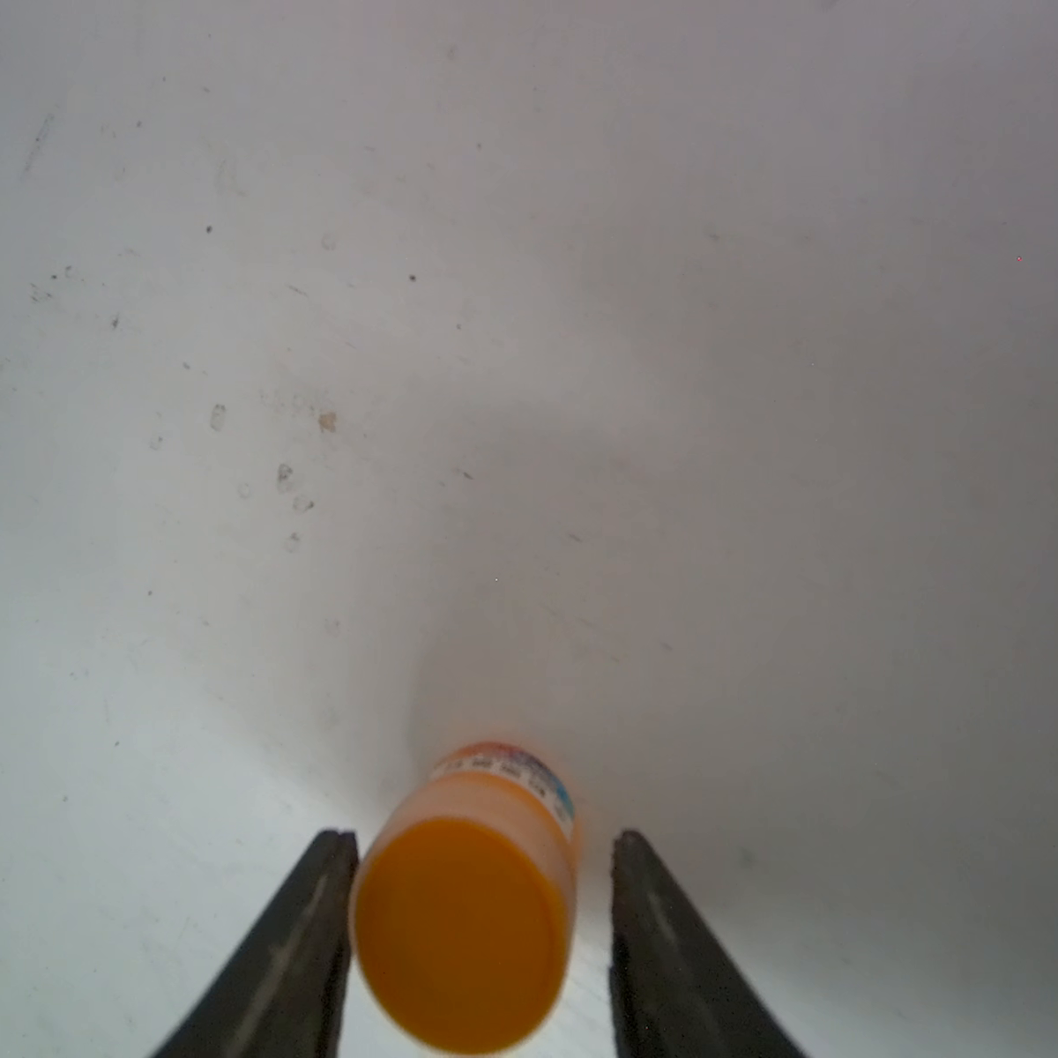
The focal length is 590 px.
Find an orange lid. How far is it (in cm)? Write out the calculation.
Location: (458, 909)
Endpoints: (382, 1006), (537, 868)
Size in pixels = sqrt((537 - 382)^2 + (1006 - 868)^2) = 208 px
Actual size: about 2.8 cm
Depth = focal length * actual size / size in pixels = 590 * 2.8 / 208 = 7.9 cm
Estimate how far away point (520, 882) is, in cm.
8.0
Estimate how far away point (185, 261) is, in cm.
13.6
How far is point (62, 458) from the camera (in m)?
0.141
